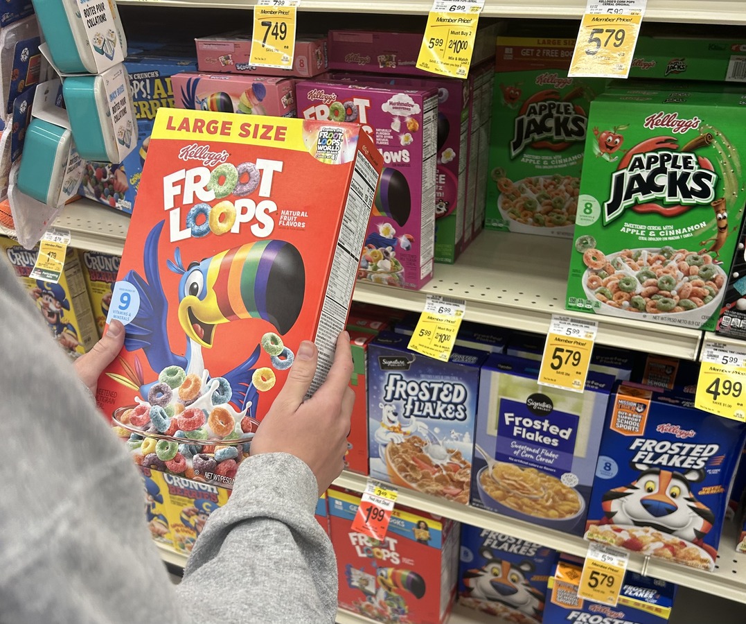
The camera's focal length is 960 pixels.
the blue cereal box at (535, 444) z-depth: 1.43 m
shallower of point (526, 214) and the pink cereal box at (398, 175): the pink cereal box at (398, 175)
the green cereal box at (537, 136) depth from viewpoint: 1.49 m
point (681, 332) camera range: 1.26 m
point (230, 331) depth value: 1.15 m
measured depth of point (671, 516): 1.38 m
